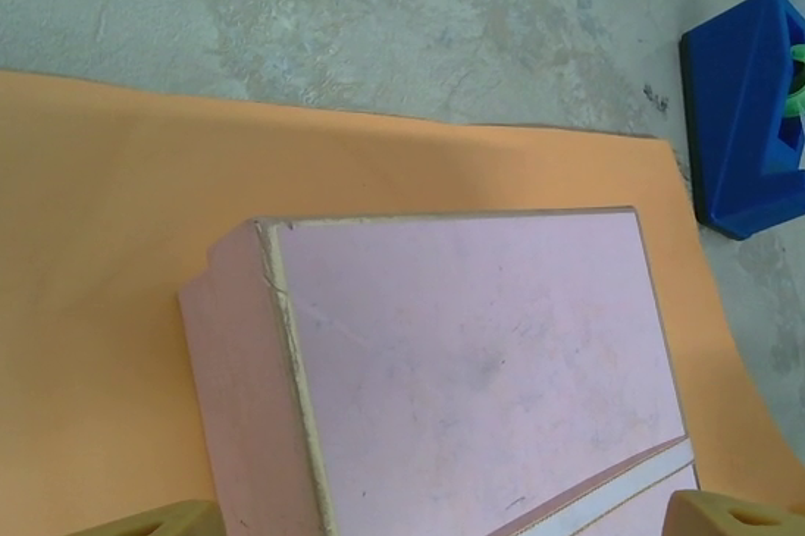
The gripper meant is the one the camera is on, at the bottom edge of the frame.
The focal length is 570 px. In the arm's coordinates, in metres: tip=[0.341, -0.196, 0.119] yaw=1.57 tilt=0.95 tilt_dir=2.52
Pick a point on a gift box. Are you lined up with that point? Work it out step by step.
Gift box: pixel (442, 417)
Spot straight below the gripper: (338, 508)
Gap right in the image ≈ 0.028 m
Gap up in the image ≈ 0.021 m
Image right, in the arm's axes = (cos(yaw), sin(yaw)) = (cos(1.57), sin(1.57)) = (0.001, 1.000)
Image up, in the arm's axes = (-sin(yaw), cos(yaw)) = (-1.000, 0.001)
Move = gap right × image right + gap up × image up = 0.028 × (0.001, 1.000) + 0.021 × (-1.000, 0.001) = (-0.021, 0.028) m
New position = tip + move = (0.341, -0.196) + (-0.021, 0.028) = (0.320, -0.168) m
Distance to move = √((-0.021)² + 0.028²) = 0.035 m
Lined up (within 0.02 m)? 0.035 ≥ 0.02, so no
